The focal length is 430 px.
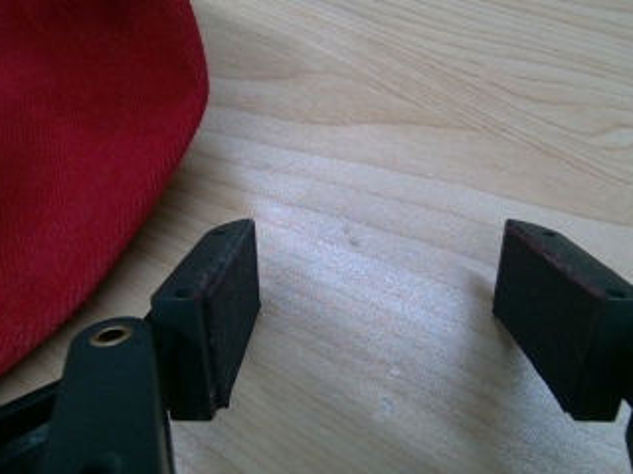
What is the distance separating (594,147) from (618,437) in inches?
3.35

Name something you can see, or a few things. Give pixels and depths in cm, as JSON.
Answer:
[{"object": "red cloth", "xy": [32, 178], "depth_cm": 13.2}]

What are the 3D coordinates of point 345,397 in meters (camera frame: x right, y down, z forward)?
(0.007, 0.037, 0.099)

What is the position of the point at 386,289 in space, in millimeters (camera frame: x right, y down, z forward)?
(18, 14, 111)

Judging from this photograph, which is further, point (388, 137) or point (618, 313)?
point (388, 137)

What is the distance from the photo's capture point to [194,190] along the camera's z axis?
0.129 metres

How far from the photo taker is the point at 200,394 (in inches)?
2.68

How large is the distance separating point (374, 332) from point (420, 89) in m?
0.086

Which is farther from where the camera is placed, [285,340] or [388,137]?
[388,137]

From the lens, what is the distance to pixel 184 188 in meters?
0.129

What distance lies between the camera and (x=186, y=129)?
12.4 centimetres

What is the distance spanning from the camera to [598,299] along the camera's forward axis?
6.2cm

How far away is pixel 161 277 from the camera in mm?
116

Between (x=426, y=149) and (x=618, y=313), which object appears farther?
(x=426, y=149)

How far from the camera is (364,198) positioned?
0.408 feet

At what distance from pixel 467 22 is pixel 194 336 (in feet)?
0.509

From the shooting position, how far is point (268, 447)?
0.312ft

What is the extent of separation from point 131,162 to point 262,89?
0.159ft
